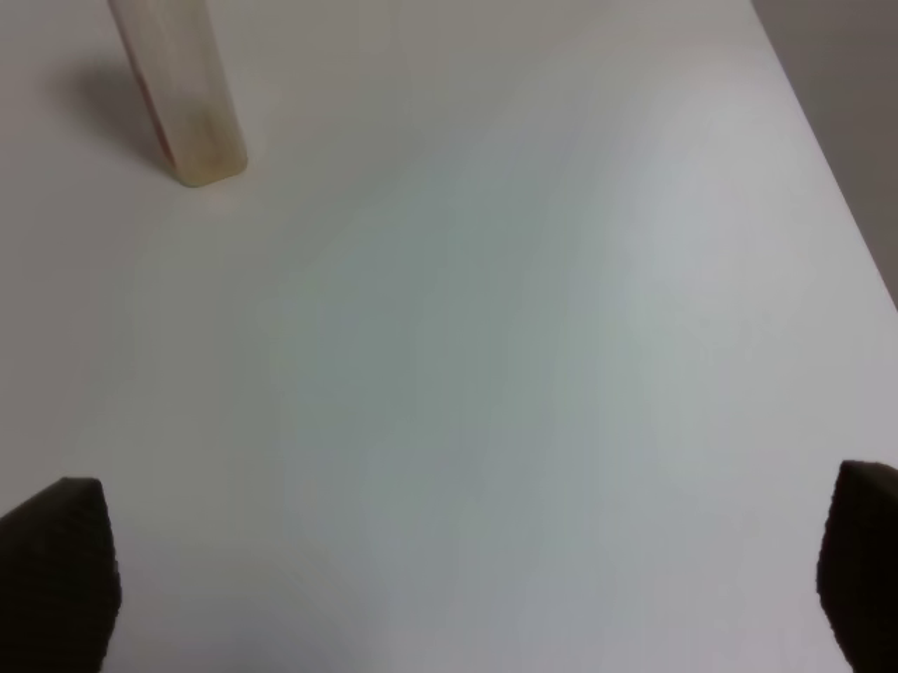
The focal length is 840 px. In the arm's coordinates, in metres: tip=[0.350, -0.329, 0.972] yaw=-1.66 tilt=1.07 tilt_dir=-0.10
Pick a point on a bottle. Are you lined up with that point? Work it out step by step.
Bottle: at (176, 98)
Going straight down, the gripper lands: below the image
Error right in the image ≈ -0.140 m
Error up in the image ≈ 0.326 m
Image right, in the arm's axes = (cos(yaw), sin(yaw)) = (cos(-1.66), sin(-1.66)) = (-0.089, -0.996)
Image up, in the arm's axes = (-sin(yaw), cos(yaw)) = (0.996, -0.089)
Move = error right × image right + error up × image up = -0.140 × (-0.089, -0.996) + 0.326 × (0.996, -0.089) = (0.337, 0.110) m
Target = tip + move = (0.350, -0.329) + (0.337, 0.110) = (0.687, -0.219) m
Length of the move = √(0.337² + 0.110²) = 0.354 m
Lined up (within 0.02 m)? 0.354 ≥ 0.02, so no
